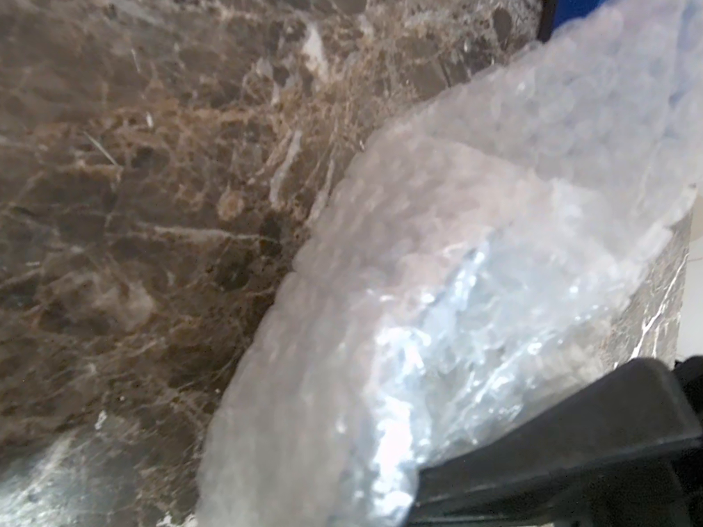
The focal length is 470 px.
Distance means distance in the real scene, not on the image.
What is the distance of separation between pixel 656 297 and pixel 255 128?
474 mm

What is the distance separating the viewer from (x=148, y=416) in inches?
4.78

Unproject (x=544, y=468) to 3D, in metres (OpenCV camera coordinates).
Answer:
(0.042, 0.042, 0.099)

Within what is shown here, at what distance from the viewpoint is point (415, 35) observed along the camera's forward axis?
0.595 feet

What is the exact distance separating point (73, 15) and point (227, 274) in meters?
0.07

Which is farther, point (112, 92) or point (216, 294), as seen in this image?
point (216, 294)

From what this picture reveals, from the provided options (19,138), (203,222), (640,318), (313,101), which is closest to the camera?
(19,138)

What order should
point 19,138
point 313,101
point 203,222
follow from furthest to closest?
point 313,101 > point 203,222 > point 19,138

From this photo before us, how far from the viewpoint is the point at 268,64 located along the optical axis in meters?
0.14

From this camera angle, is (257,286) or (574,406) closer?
(574,406)

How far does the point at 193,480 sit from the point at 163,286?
0.178 feet

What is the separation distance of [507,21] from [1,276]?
218 mm

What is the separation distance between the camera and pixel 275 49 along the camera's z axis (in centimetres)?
14.0

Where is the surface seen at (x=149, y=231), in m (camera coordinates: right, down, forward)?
(-0.051, -0.007, 0.119)

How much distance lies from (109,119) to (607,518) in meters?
0.17

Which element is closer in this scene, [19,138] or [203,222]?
[19,138]

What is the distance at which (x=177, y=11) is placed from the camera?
12.0cm

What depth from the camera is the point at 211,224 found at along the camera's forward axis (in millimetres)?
130

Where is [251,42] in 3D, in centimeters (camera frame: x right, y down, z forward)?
(-2.8, -5.6, 13.5)

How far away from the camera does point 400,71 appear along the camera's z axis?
0.581ft

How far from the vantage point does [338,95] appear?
15.8 centimetres

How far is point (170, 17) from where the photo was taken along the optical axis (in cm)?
12.0

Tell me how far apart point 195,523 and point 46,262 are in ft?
0.26
